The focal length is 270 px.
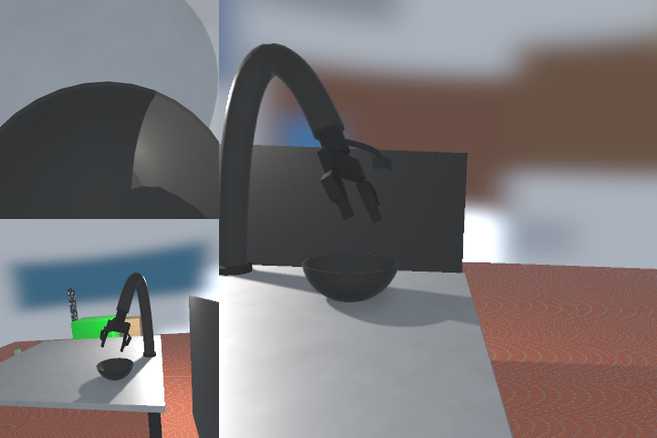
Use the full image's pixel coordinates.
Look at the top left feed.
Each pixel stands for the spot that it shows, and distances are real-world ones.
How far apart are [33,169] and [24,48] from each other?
0.378 ft

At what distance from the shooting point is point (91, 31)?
274 millimetres

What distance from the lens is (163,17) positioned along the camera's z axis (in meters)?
0.284

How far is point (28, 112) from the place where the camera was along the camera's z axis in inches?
7.51

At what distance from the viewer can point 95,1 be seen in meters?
0.278

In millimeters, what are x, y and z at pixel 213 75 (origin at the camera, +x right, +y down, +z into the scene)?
(110, -36, 282)

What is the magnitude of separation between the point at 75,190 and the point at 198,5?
0.230 metres

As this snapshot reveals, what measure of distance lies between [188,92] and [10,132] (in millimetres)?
175

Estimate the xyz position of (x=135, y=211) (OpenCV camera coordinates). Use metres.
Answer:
(0.024, 0.096, 0.253)

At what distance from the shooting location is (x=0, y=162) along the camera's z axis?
0.672 ft

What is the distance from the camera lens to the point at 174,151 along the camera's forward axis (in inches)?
9.37

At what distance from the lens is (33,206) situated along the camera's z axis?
0.237 m

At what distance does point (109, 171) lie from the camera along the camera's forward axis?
255mm

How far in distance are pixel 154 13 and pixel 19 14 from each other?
13.5cm
